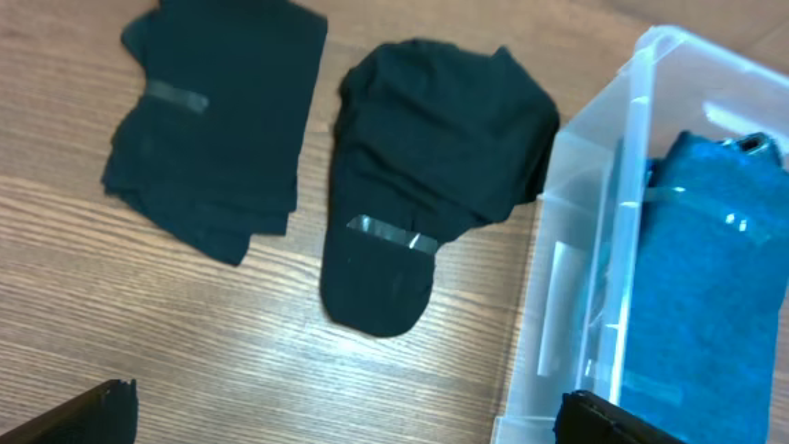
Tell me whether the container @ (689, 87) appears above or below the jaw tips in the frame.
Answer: In the frame, the container @ (689, 87) is above the jaw tips.
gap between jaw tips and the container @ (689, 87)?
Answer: Close to 405 mm.
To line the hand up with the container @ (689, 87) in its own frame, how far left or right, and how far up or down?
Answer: Go 269 mm to the right and 33 mm up.
